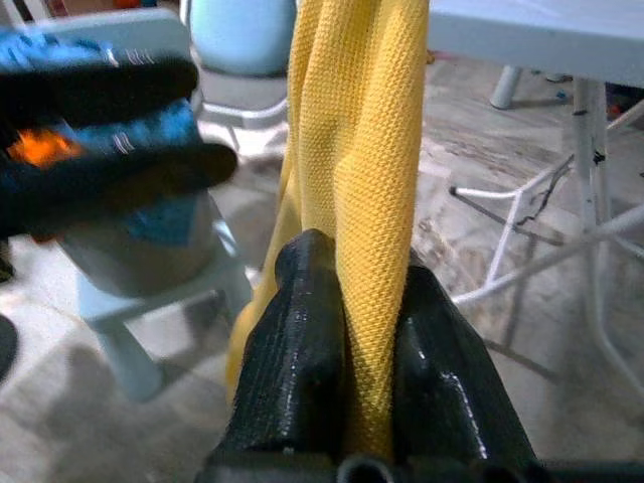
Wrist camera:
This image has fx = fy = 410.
[request] distance from camera to point column 20, row 285? (in m)
[reply] 1.082 metres
[request] What's the spatial distance between point column 451, row 254 and point column 47, row 322? (in m)
[reply] 1.056 metres
[request] For this image, determine the depth of point column 608, row 401. (in m)
[reply] 0.853 metres
[request] What's farther from the viewpoint: point column 448, row 305 or point column 451, row 254?
[reply] point column 451, row 254
[request] What distance is point column 571, row 17 from the camera at? (in m)
[reply] 0.402 metres
[request] Which of these two is further from the camera: point column 474, row 245, point column 47, row 322?
[reply] point column 474, row 245
